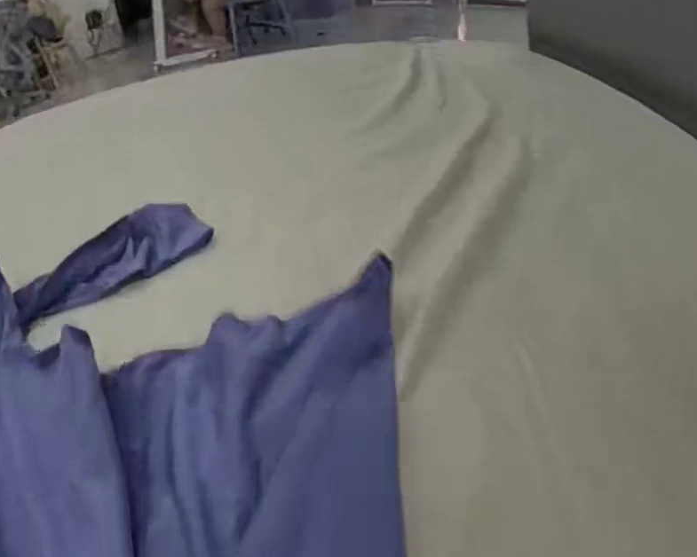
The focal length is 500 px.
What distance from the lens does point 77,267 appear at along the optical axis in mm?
389

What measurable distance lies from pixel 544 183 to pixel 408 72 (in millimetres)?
476

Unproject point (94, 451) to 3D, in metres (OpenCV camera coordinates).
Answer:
(-0.138, 0.087, 0.238)

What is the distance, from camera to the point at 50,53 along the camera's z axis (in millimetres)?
4264

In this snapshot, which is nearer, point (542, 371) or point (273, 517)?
point (273, 517)

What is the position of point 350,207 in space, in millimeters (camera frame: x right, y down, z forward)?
(2, -64, 454)

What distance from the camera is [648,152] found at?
1.936ft

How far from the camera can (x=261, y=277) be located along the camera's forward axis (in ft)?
1.229

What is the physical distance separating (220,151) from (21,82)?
441.4cm

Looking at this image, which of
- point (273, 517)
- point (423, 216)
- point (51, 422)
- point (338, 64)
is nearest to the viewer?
point (273, 517)

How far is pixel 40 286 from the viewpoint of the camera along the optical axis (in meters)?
0.380

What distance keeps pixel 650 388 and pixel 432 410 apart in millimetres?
140

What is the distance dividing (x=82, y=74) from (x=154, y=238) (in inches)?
215.54

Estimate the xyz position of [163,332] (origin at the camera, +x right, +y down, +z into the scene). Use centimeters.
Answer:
(-12.7, 3.3, 33.3)

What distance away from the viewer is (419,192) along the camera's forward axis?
0.470 metres

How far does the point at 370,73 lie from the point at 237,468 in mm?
805

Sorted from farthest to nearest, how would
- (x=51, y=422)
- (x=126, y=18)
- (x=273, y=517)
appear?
(x=126, y=18) > (x=51, y=422) > (x=273, y=517)

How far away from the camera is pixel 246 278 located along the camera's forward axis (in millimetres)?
376

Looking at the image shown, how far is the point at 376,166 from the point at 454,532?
39.5cm

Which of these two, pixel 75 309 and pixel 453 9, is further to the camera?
pixel 453 9

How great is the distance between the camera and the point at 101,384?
0.923 ft

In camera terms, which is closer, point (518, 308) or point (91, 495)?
point (91, 495)

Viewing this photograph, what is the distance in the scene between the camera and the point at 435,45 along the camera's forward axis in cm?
111.8
